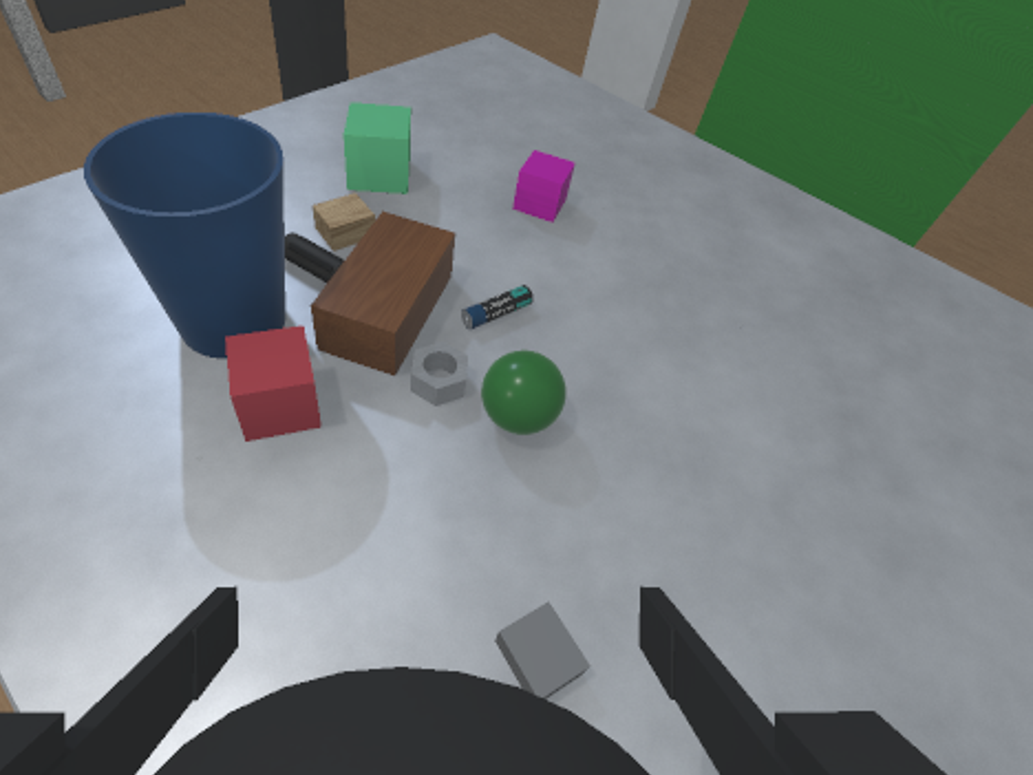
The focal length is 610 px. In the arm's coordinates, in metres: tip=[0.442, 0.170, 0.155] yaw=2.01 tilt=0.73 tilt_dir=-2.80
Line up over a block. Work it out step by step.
Block: at (541, 652)
Going straight down, the gripper lands at: (418, 731)
Gap right in the image ≈ 0.052 m
Gap up in the image ≈ 0.029 m
Image right, in the arm's axes = (cos(yaw), sin(yaw)) = (cos(2.01), sin(2.01)) = (-0.425, 0.905)
Image up, in the arm's axes = (-sin(yaw), cos(yaw)) = (-0.905, -0.425)
Move = gap right · image right + gap up · image up = 0.052 · (-0.425, 0.905) + 0.029 · (-0.905, -0.425) = (-0.048, 0.035) m
Goal = tip + move = (0.442, 0.170) + (-0.048, 0.035) = (0.394, 0.205) m
Length of the move = √((-0.048)² + 0.035²) = 0.059 m
Already lined up (within 0.02 m)? 0.059 ≥ 0.02, so no
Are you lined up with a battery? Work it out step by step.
Battery: at (497, 308)
Going straight down, the gripper lands at: (418, 731)
Gap right in the image ≈ 0.039 m
Gap up in the image ≈ 0.241 m
Image right, in the arm's axes = (cos(yaw), sin(yaw)) = (cos(2.01), sin(2.01)) = (-0.425, 0.905)
Image up, in the arm's axes = (-sin(yaw), cos(yaw)) = (-0.905, -0.425)
Move = gap right · image right + gap up · image up = 0.039 · (-0.425, 0.905) + 0.241 · (-0.905, -0.425) = (-0.235, -0.067) m
Goal = tip + move = (0.442, 0.170) + (-0.235, -0.067) = (0.207, 0.103) m
Length of the move = √((-0.235)² + (-0.067)²) = 0.244 m
Lined up (within 0.02 m)? 0.244 ≥ 0.02, so no
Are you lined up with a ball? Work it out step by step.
Ball: at (524, 391)
Going straight down, the gripper lands at: (418, 731)
Gap right in the image ≈ 0.046 m
Gap up in the image ≈ 0.150 m
Image right, in the arm's axes = (cos(yaw), sin(yaw)) = (cos(2.01), sin(2.01)) = (-0.425, 0.905)
Image up, in the arm's axes = (-sin(yaw), cos(yaw)) = (-0.905, -0.425)
Move = gap right · image right + gap up · image up = 0.046 · (-0.425, 0.905) + 0.150 · (-0.905, -0.425) = (-0.155, -0.022) m
Goal = tip + move = (0.442, 0.170) + (-0.155, -0.022) = (0.287, 0.148) m
Length of the move = √((-0.155)² + (-0.022)²) = 0.157 m
Lined up (within 0.02 m)? 0.157 ≥ 0.02, so no
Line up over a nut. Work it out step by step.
Nut: at (444, 363)
Going straight down, the gripper lands at: (418, 731)
Gap right in the image ≈ 0.006 m
Gap up in the image ≈ 0.195 m
Image right, in the arm's axes = (cos(yaw), sin(yaw)) = (cos(2.01), sin(2.01)) = (-0.425, 0.905)
Image up, in the arm's axes = (-sin(yaw), cos(yaw)) = (-0.905, -0.425)
Move = gap right · image right + gap up · image up = 0.006 · (-0.425, 0.905) + 0.195 · (-0.905, -0.425) = (-0.179, -0.077) m
Goal = tip + move = (0.442, 0.170) + (-0.179, -0.077) = (0.263, 0.093) m
Length of the move = √((-0.179)² + (-0.077)²) = 0.195 m
Already lined up (within 0.02 m)? 0.195 ≥ 0.02, so no
